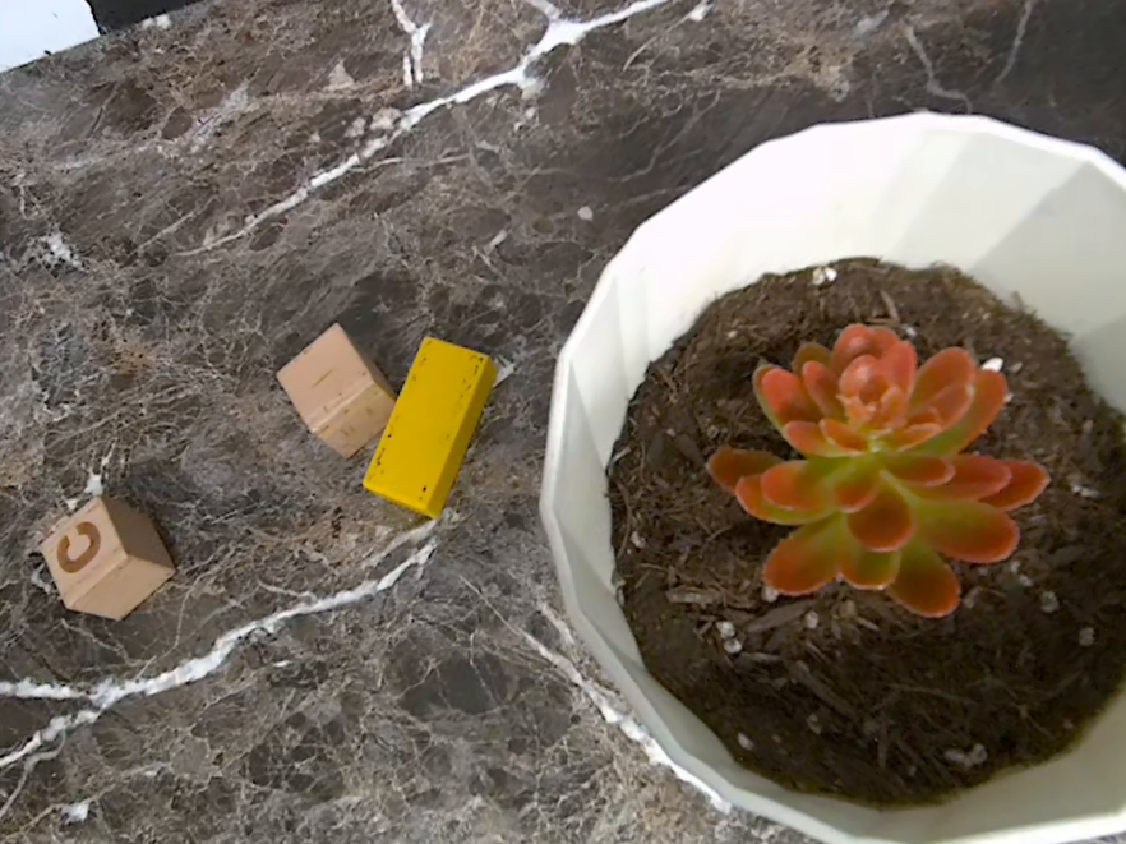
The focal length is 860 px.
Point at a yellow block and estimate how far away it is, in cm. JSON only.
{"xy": [435, 418], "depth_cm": 31.5}
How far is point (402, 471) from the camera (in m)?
0.313
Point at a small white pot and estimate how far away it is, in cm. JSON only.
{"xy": [972, 194], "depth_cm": 19.0}
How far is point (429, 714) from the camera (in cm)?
29.9
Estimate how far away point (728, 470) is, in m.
0.202
